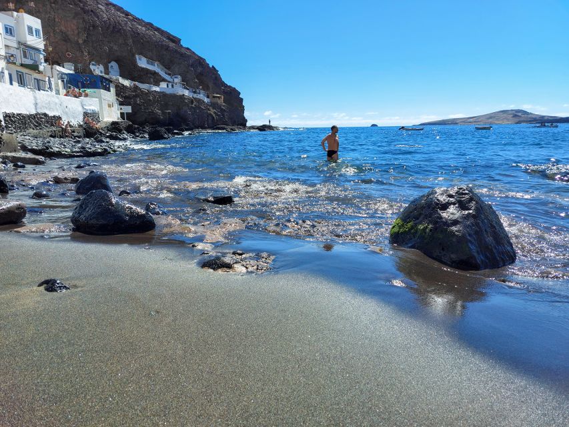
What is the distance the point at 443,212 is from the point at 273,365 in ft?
11.5

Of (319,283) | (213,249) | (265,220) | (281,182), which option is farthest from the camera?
(281,182)

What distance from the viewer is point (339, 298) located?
10.0ft

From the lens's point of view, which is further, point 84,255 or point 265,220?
point 265,220

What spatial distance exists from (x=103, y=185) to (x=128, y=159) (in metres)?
11.0

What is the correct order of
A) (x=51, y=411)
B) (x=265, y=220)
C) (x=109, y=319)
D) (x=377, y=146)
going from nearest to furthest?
(x=51, y=411), (x=109, y=319), (x=265, y=220), (x=377, y=146)

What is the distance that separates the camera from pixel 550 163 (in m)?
15.4

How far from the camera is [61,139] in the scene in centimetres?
2197

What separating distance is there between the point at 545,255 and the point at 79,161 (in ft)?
54.7

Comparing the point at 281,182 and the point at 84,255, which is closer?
the point at 84,255

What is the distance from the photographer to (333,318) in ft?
8.77

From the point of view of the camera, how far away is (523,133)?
55719 mm

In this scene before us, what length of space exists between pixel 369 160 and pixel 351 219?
1223cm

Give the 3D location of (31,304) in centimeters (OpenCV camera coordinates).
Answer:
(-182, 66, 261)

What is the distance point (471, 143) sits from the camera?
32844 millimetres

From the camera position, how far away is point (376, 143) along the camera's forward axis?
36.1 meters

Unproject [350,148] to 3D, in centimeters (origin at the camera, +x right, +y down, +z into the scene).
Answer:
(536, -528, 2936)

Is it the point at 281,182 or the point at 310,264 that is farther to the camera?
the point at 281,182

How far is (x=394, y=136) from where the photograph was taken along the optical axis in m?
58.8

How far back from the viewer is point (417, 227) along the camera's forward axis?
484cm

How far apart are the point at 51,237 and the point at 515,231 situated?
6.75 m

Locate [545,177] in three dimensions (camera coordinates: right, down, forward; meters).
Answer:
(8.38, -1.15, 11.62)

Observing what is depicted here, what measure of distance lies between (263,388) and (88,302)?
1.62 m
